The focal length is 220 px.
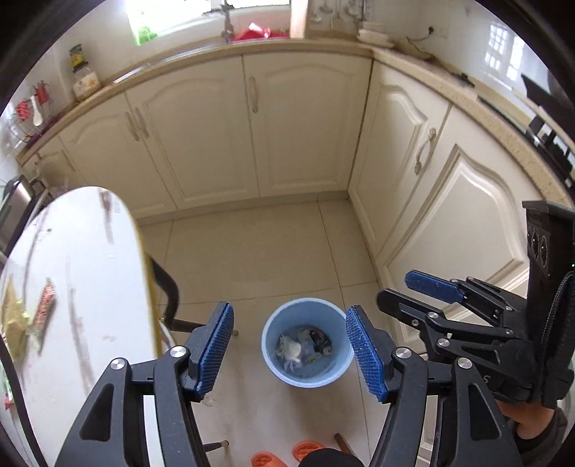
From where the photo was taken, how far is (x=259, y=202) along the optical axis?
105.9 cm

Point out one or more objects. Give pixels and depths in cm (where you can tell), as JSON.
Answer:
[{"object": "smooth light-blue plastic bin", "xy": [307, 341], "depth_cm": 72.8}, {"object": "polished marble-look tabletop", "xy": [83, 272]}]

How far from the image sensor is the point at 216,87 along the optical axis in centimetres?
56.8

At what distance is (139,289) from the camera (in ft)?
0.54

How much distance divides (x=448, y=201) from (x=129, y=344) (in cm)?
58.6

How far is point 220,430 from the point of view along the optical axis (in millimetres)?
598

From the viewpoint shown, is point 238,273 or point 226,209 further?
point 226,209

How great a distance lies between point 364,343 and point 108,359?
0.19 metres

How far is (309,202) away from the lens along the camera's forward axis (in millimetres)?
1109

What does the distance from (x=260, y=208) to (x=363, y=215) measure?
1.573 ft

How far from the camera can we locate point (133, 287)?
165 mm

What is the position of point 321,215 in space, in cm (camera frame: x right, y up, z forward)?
(16.3, 16.6, 106.7)

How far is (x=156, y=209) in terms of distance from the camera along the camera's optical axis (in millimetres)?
970

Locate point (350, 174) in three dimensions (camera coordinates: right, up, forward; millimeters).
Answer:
(287, 342, 963)

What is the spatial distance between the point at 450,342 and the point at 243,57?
77.2 cm

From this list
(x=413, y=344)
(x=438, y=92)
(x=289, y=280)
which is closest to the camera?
(x=438, y=92)

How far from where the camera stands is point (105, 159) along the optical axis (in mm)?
659

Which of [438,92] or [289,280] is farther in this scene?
[289,280]
